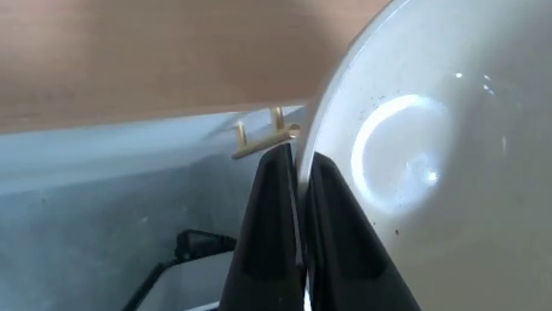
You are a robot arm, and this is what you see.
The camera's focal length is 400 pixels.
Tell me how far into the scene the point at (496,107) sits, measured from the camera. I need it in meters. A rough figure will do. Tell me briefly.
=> In camera coordinates, the point at (496,107) has a depth of 0.18 meters.
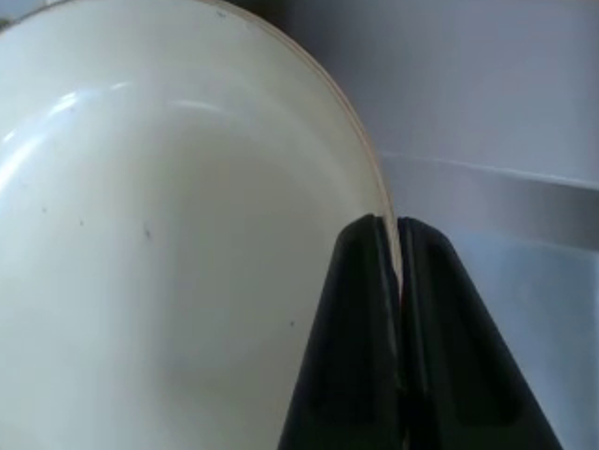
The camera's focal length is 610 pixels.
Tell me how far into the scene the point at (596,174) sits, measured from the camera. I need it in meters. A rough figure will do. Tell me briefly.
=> In camera coordinates, the point at (596,174) has a depth of 0.50 meters.
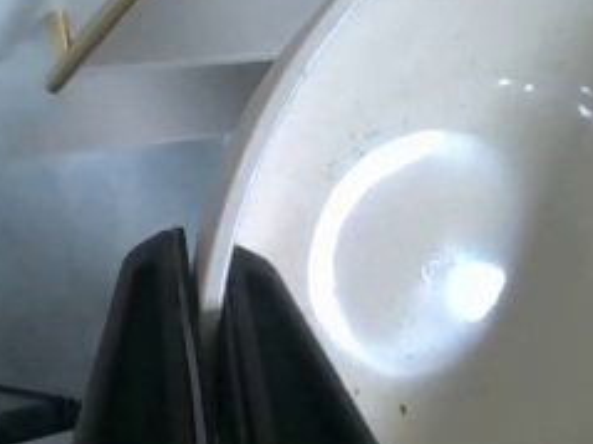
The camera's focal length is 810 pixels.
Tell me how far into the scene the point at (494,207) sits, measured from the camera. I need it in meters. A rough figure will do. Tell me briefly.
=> In camera coordinates, the point at (494,207) has a depth of 0.20 meters.
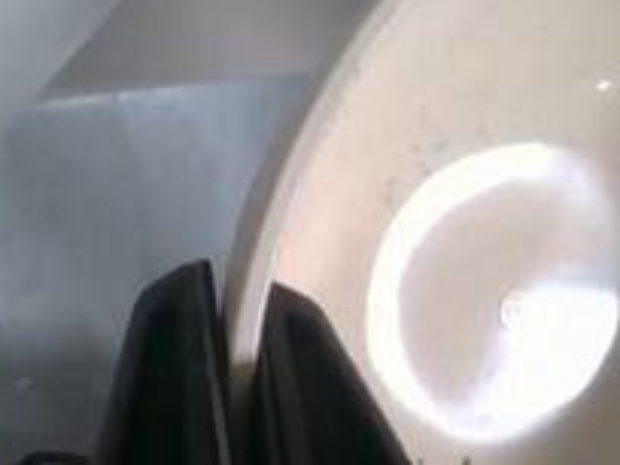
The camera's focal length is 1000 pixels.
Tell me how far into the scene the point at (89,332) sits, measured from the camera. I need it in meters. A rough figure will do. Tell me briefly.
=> In camera coordinates, the point at (89,332) has a depth of 0.76 meters.
